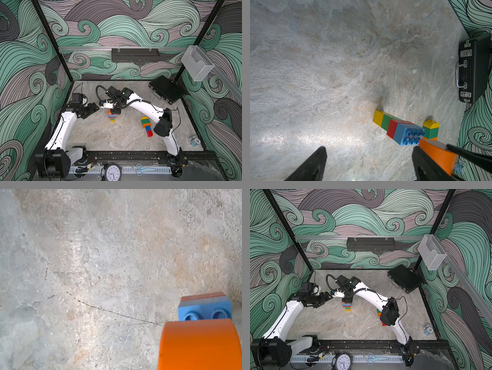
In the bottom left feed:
Please tell me whether point x=227, y=204 or point x=99, y=271 is farther from the camera. Point x=99, y=271.
What distance separates point x=101, y=191 from point x=99, y=271? 2.9 inches.
Point x=101, y=191 — depth? 10.2 inches.
So how far away from us is point x=149, y=305 in this picture? 10.0 inches.
Depth estimate for point x=104, y=270, please. 10.4 inches.
